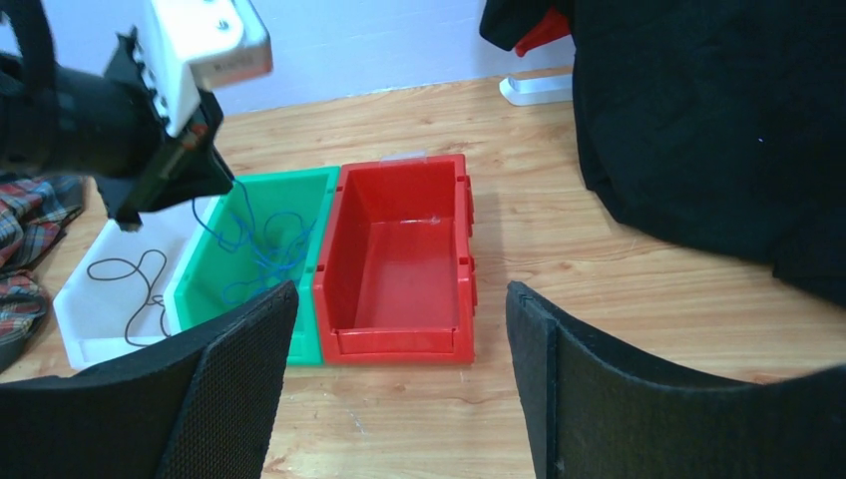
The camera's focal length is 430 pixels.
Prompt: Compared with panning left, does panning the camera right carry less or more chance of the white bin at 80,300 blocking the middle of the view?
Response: Less.

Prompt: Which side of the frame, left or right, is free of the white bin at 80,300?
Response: Right.

